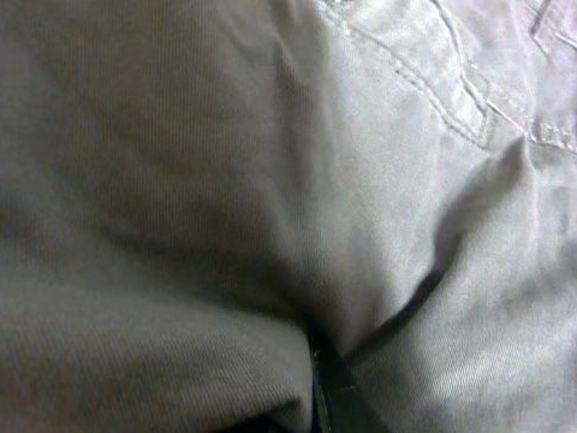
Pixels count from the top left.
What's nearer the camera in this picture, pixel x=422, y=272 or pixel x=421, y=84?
pixel x=422, y=272
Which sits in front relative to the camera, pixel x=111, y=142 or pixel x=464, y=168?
pixel x=111, y=142
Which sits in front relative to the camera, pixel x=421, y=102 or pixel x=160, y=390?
pixel x=160, y=390
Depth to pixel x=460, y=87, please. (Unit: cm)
17.8
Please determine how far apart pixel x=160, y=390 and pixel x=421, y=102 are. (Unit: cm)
14.4
